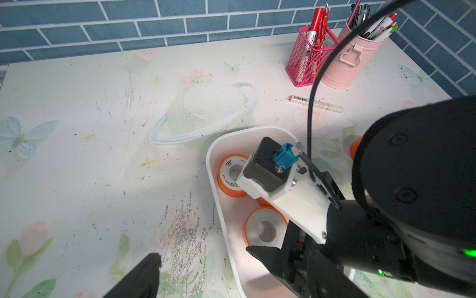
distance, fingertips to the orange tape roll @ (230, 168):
0.21m
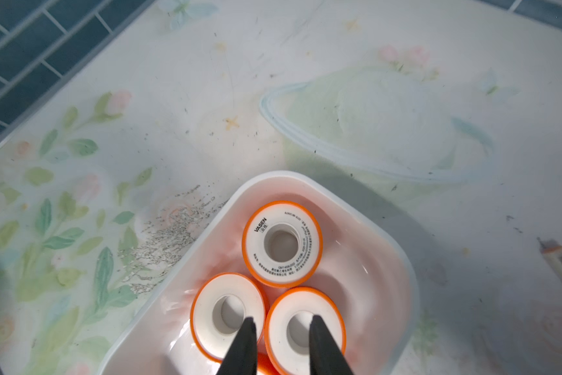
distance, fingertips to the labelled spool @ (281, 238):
0.13m
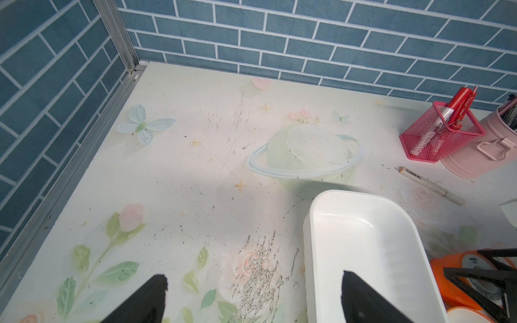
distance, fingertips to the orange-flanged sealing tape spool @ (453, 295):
0.35m
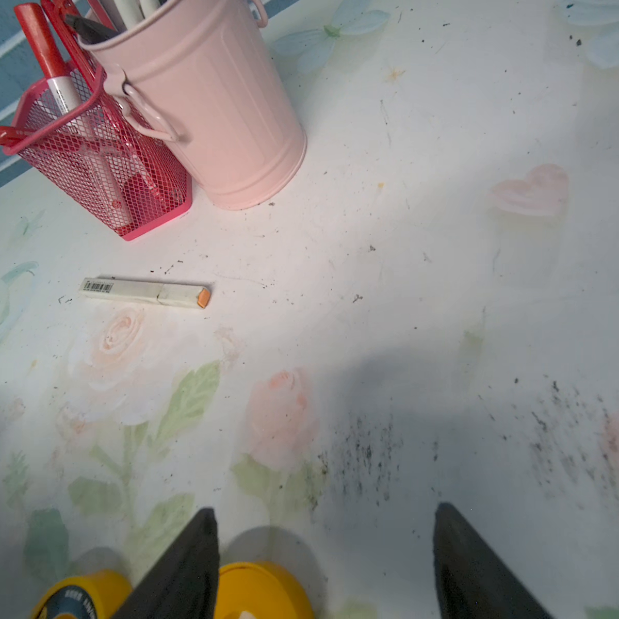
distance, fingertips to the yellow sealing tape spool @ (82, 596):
0.15m
